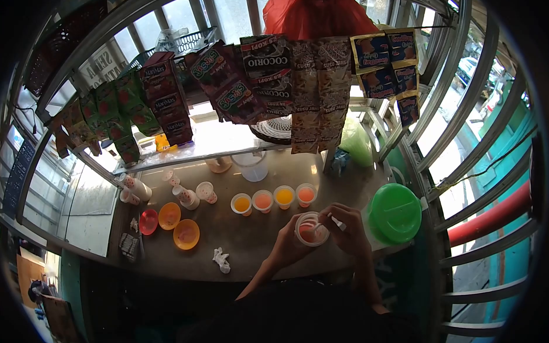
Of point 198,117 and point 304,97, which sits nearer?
point 304,97

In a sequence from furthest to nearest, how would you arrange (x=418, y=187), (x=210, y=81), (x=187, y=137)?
(x=418, y=187), (x=187, y=137), (x=210, y=81)

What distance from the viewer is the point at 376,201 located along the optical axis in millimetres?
377

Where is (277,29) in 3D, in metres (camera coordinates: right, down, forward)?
(0.010, -0.303, 0.296)

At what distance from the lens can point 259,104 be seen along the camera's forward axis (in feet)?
1.000

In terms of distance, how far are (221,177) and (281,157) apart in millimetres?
273

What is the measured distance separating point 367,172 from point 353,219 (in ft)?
1.737

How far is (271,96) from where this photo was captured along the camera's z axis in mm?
316

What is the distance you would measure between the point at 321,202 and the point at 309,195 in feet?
0.287

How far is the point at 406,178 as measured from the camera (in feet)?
2.168

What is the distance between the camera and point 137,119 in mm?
327

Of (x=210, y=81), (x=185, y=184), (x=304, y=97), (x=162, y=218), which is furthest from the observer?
(x=185, y=184)

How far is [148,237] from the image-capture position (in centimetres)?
60.2

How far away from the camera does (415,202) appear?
35.3cm

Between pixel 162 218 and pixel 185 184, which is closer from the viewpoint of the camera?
pixel 162 218

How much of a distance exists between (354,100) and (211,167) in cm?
70.9

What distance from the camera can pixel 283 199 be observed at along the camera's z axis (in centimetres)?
59.8

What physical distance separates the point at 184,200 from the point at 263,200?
302 millimetres

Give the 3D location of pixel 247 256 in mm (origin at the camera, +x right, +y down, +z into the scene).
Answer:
(-91, 293, 567)

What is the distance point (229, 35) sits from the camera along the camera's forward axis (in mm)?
423

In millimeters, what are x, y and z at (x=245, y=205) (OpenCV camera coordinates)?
(-98, 113, 592)

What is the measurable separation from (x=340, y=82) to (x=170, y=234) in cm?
76.1

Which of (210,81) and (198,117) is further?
(198,117)
